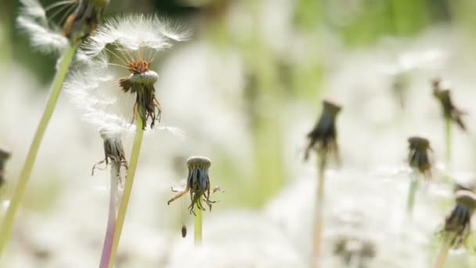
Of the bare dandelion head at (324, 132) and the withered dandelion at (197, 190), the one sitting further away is the bare dandelion head.
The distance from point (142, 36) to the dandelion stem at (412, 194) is 13.3 cm.
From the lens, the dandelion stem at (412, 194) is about 53.5 cm away.
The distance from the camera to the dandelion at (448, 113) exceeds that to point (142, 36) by 9.9 cm.
